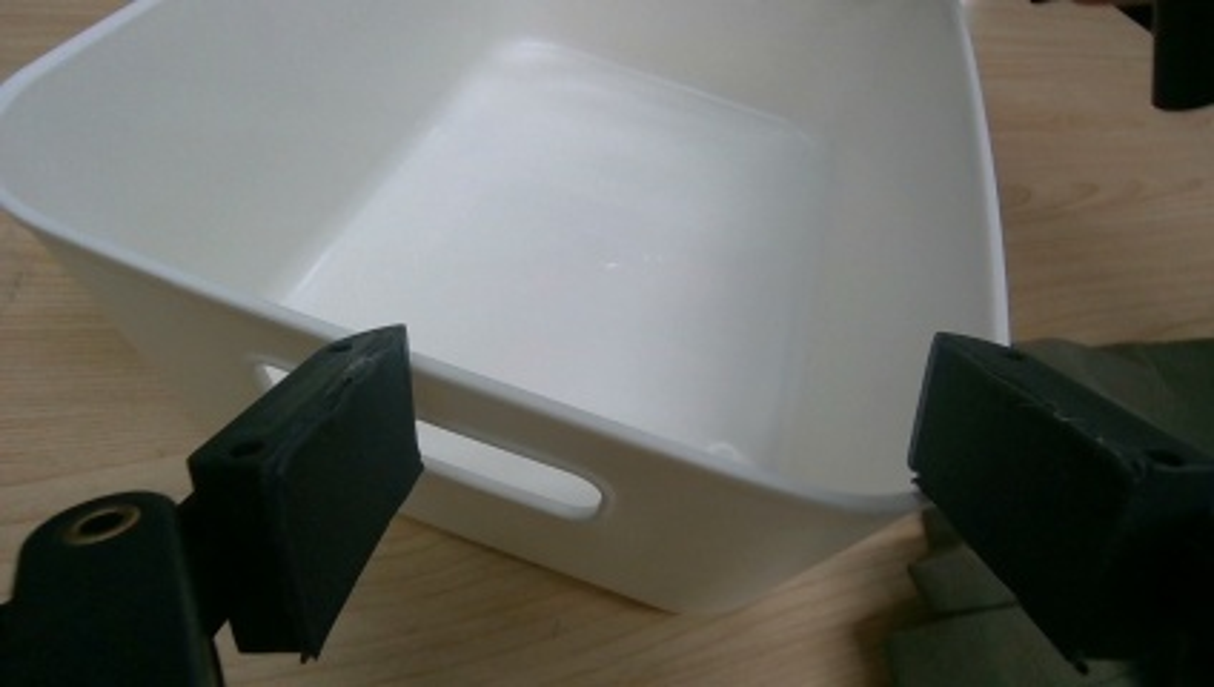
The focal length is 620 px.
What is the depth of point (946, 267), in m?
0.15
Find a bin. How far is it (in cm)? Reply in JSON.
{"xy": [602, 273], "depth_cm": 24.5}
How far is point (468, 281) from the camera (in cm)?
23.2
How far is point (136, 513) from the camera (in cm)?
6.0
